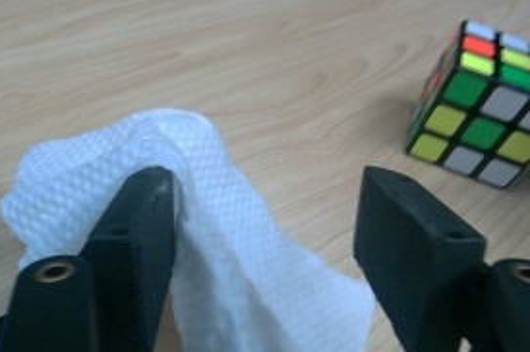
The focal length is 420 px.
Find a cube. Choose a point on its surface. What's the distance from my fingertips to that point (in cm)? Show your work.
Where the fingertips would meet: at (264, 213), depth ≈ 11.4 cm
Cube: at (498, 101), depth ≈ 19.3 cm
Forward = object depth − fingertip depth = 19.3 − 11.4 = 7.9 cm
Right of the fingertips ≈ 11.5 cm
Down from the fingertips ≈ -4.7 cm
Straight-line distance = √(forward² + right² + down²) = √(7.9² + 11.5² + (-4.7)²) = 14.7 cm
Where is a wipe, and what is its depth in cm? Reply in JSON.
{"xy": [271, 314], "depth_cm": 14.1}
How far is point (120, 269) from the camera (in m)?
0.072
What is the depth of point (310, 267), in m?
0.169
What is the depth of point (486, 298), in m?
0.069
